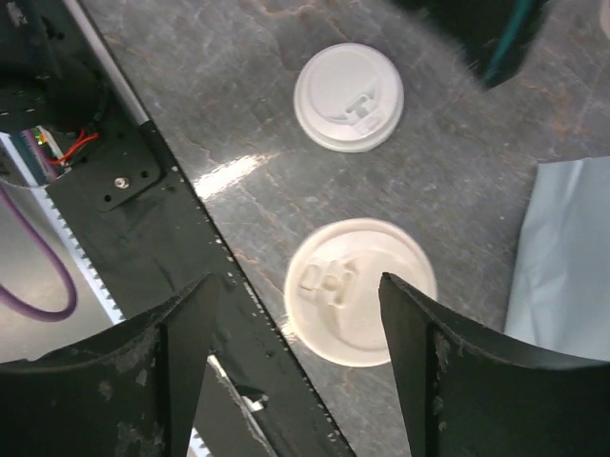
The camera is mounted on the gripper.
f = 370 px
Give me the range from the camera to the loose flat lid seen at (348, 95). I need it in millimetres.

302 millimetres

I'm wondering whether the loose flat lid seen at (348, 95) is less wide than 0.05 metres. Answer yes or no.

no

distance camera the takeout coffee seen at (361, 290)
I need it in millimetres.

217 millimetres

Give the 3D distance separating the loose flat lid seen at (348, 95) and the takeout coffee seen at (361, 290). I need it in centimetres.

16.8 centimetres

